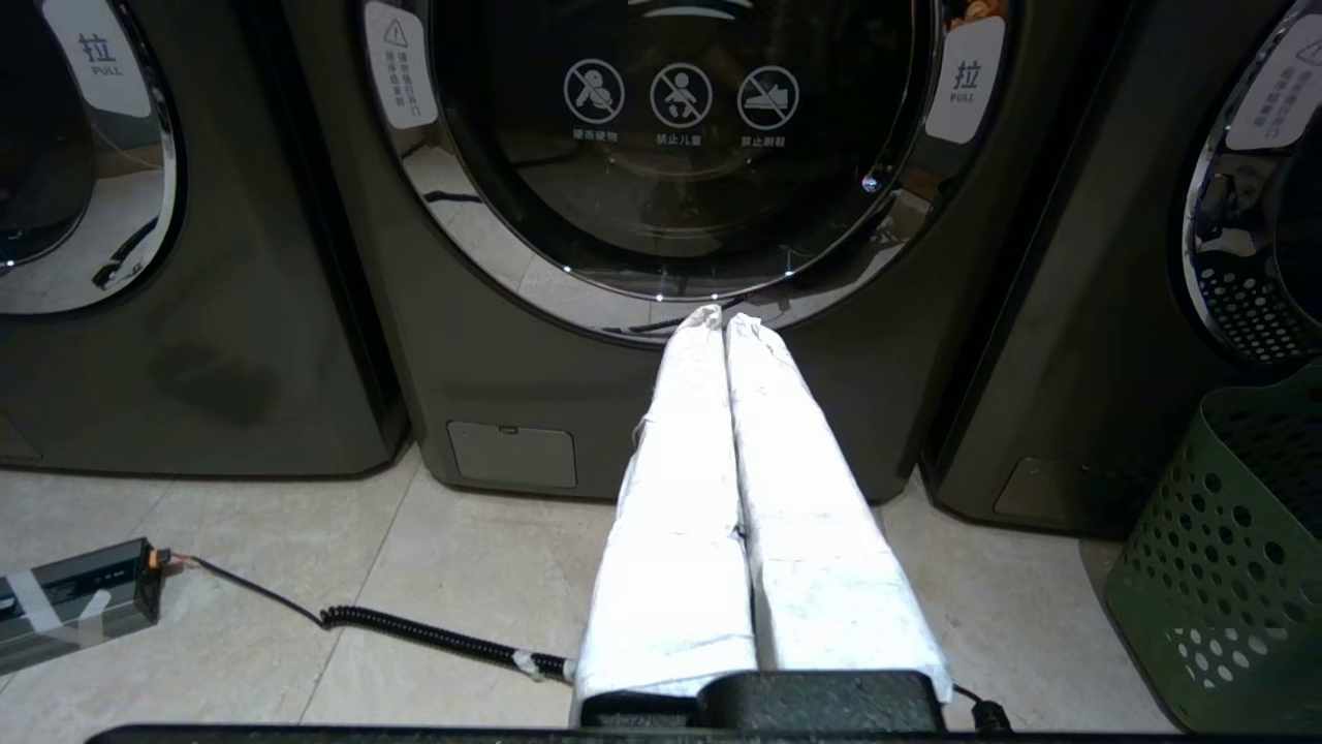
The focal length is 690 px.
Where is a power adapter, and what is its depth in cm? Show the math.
Pixel: (72, 598)
Endpoints: (69, 558), (93, 645)
Apparent span = √((93 − 69)² + (645 − 558)²) = 90 px
True span ≈ 11.0 cm
Distance from the camera = focal length × true span ÷ apparent span = 690 × 11.0 ÷ 90 = 84.3 cm
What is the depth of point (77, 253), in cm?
70.4
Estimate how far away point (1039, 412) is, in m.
0.788
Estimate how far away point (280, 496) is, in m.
0.948
